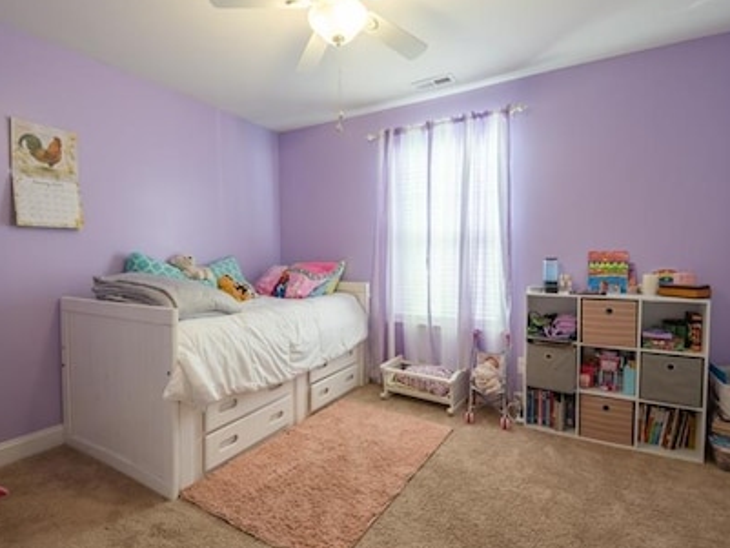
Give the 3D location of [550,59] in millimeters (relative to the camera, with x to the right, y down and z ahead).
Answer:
(1155, -1355, 2670)

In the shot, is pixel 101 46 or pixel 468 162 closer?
pixel 101 46

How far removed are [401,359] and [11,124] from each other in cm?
295

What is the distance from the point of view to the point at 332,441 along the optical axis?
240 centimetres

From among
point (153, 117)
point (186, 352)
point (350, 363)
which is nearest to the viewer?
point (186, 352)

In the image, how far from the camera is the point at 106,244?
253cm

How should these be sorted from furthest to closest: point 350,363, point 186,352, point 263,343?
point 350,363 → point 263,343 → point 186,352

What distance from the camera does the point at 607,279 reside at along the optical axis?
2.67 meters

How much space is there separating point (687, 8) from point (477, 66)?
104cm

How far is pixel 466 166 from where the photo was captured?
119 inches

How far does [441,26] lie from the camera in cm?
225

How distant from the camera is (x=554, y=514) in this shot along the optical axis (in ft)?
5.97

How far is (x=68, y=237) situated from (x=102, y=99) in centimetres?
91

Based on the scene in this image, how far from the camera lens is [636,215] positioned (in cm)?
266

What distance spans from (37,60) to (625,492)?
150 inches

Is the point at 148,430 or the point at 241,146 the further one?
the point at 241,146

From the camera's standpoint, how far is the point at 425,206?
10.6 ft

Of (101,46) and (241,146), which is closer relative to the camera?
(101,46)

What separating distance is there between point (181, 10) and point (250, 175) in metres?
1.71

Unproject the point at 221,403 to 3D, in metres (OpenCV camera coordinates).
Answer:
(-0.77, 0.68, 2.07)

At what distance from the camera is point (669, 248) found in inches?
101

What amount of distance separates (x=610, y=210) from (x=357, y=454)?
7.18 feet

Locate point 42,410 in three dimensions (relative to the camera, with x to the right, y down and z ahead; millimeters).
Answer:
(-1879, 794, 2216)
